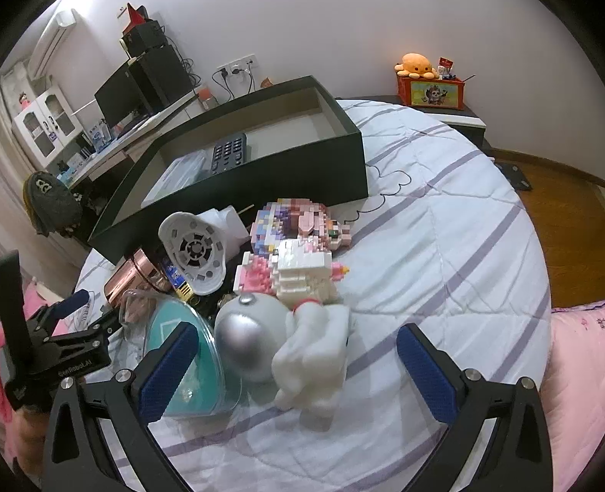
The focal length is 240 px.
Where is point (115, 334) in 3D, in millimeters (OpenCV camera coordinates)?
(-174, 80, 158)

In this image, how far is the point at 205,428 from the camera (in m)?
0.10

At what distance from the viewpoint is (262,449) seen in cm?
8.7

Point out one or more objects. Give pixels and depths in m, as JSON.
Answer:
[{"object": "orange toy box", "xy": [431, 89], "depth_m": 0.815}, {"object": "silver ball", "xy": [247, 341], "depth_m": 0.095}, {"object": "striped white quilt", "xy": [435, 245], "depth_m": 0.136}, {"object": "white figurine", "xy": [316, 360], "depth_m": 0.073}]

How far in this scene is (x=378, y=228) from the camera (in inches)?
6.16

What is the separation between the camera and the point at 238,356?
0.323ft

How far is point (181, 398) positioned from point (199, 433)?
3.3cm

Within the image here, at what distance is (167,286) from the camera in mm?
157

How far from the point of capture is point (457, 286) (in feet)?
0.38

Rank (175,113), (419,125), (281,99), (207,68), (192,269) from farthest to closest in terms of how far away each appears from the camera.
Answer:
(207,68) > (175,113) > (281,99) > (419,125) > (192,269)

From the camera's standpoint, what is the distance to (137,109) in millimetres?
1160

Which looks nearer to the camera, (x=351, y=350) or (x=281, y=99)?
(x=351, y=350)

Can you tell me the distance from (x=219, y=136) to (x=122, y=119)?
1.60 metres

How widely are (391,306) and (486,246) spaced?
8.1 centimetres

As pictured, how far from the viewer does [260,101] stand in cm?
30.6

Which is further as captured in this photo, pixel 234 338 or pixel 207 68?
pixel 207 68

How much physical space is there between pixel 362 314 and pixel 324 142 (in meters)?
0.11

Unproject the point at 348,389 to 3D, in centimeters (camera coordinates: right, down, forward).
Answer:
(2.3, 7.0, 10.0)
